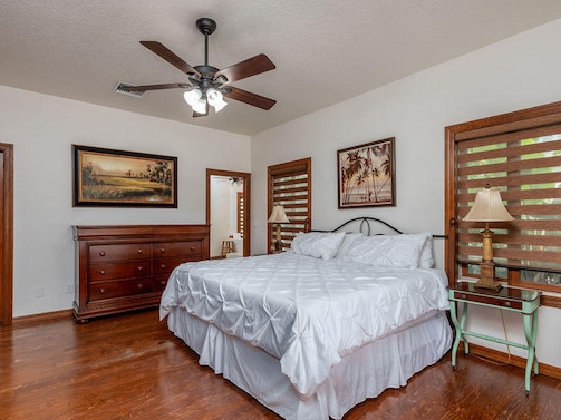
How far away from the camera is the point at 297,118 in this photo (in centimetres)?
490

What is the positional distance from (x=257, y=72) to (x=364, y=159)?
2.06 meters

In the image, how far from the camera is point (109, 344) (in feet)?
9.76

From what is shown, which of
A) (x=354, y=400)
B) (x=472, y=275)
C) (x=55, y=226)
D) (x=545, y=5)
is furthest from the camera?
(x=55, y=226)

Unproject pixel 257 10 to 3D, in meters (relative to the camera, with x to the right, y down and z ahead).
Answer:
(-0.18, -1.46, 2.38)

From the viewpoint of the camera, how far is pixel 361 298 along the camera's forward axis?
209cm

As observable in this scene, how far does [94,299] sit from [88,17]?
2935 millimetres

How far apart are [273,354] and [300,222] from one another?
10.0 feet

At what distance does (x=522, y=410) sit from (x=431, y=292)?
35.4 inches

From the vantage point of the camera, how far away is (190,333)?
113 inches

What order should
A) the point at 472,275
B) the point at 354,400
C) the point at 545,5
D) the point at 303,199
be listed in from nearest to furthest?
the point at 354,400, the point at 545,5, the point at 472,275, the point at 303,199

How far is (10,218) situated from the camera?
139 inches

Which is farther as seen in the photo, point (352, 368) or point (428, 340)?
point (428, 340)

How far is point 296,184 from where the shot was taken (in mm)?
4954

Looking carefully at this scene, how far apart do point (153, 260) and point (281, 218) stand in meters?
1.84

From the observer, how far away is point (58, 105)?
391 centimetres

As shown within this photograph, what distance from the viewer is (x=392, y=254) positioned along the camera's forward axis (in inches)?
124

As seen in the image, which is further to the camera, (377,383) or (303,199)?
(303,199)

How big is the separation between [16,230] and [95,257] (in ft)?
3.22

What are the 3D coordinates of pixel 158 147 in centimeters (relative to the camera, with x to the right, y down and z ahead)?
(-185, -94, 475)

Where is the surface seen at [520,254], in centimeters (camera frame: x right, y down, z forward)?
(200, 38, 278)

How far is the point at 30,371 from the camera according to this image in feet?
7.93

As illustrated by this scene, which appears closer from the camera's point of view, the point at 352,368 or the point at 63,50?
the point at 352,368
